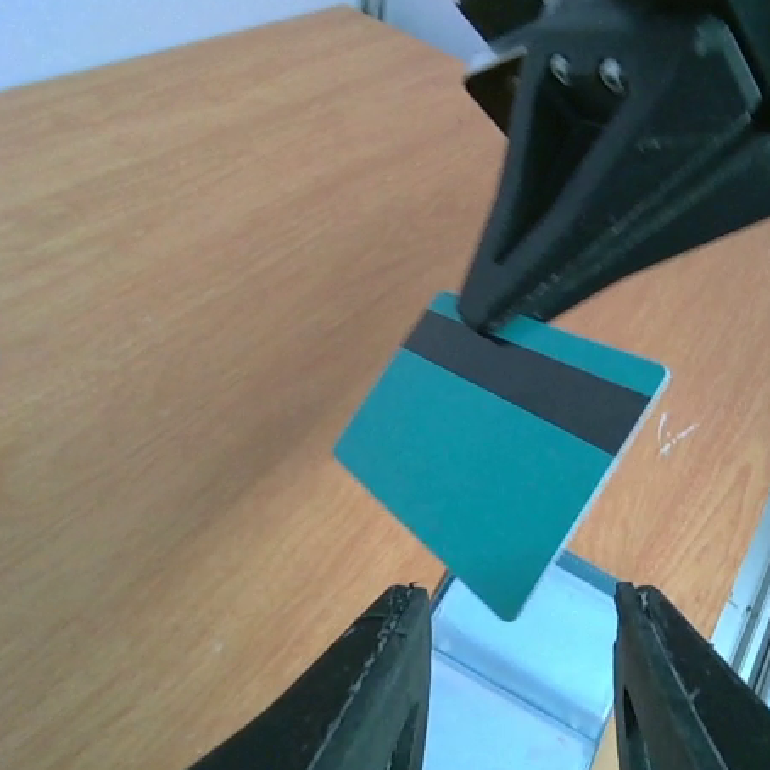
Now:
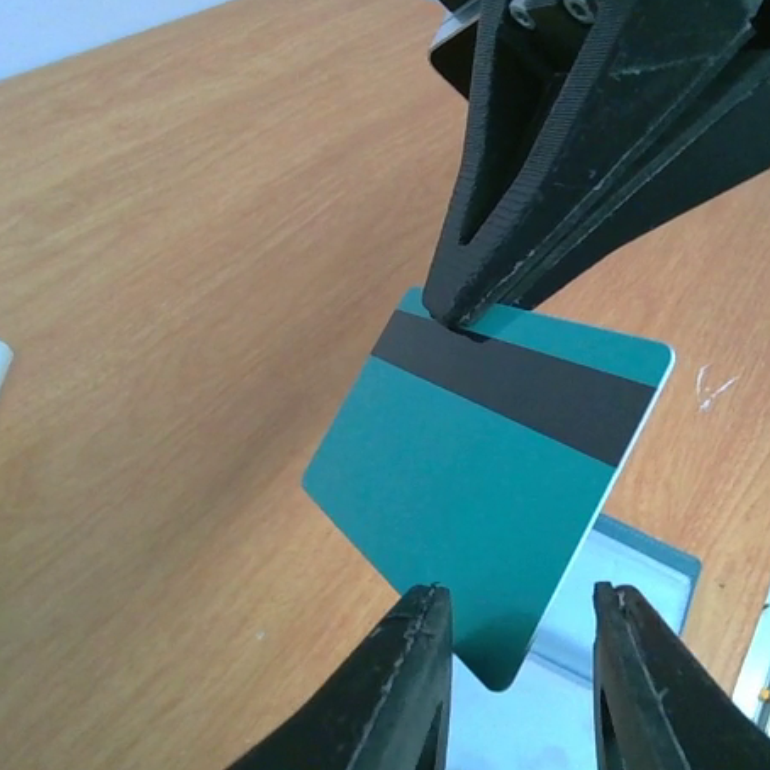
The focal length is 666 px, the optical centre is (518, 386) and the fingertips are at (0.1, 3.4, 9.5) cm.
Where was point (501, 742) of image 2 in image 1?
[447, 765]
